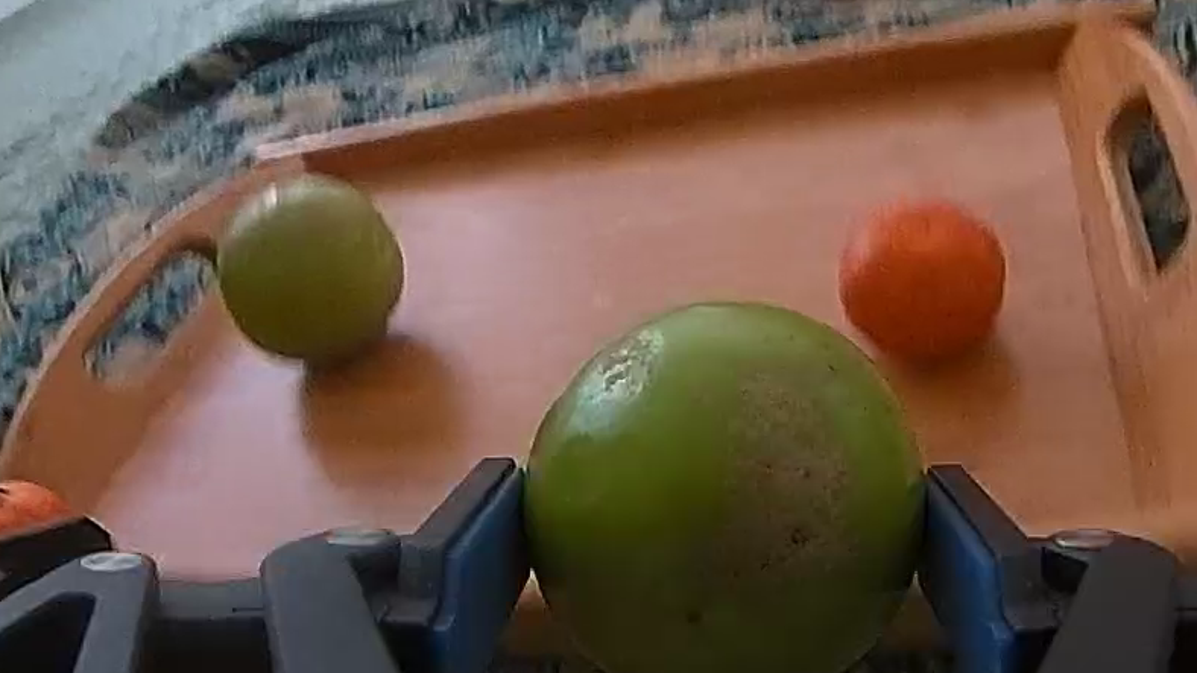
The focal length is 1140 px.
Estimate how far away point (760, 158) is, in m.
0.390
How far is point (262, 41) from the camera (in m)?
0.692
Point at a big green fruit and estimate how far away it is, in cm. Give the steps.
Position in the image: (723, 497)
Opposite edges: (524, 503), (924, 503)
Size in pixels = 924 − 524 = 400 px
True size ≈ 4.6 cm
Distance = focal length × true size / size in pixels = 1140 × 4.6 / 400 = 13.1 cm
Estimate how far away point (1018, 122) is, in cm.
36.9
